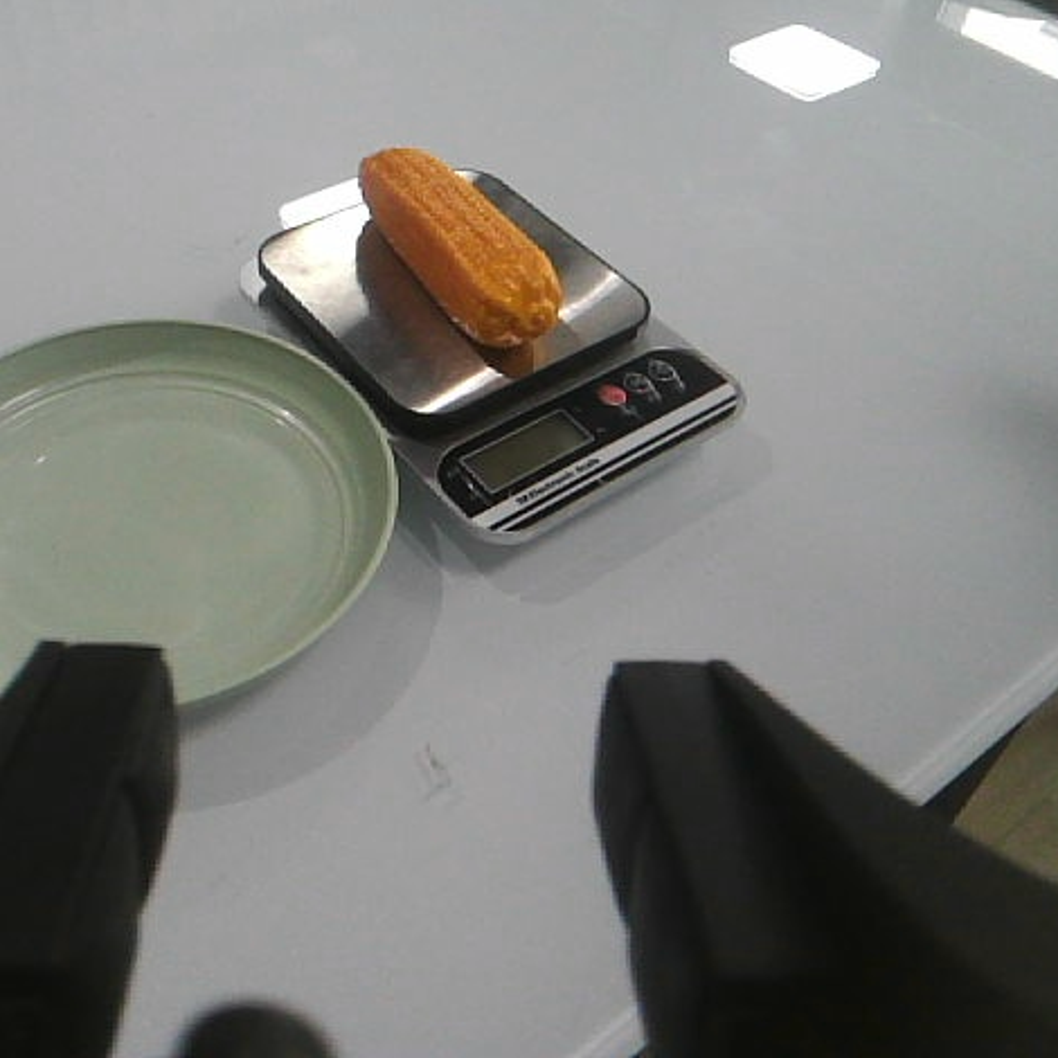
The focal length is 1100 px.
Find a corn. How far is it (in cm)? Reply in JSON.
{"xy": [480, 269], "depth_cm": 43.5}
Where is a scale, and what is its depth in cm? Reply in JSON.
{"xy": [521, 437], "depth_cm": 44.3}
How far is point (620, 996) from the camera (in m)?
0.32
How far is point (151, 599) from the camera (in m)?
0.40
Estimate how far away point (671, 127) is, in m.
0.66
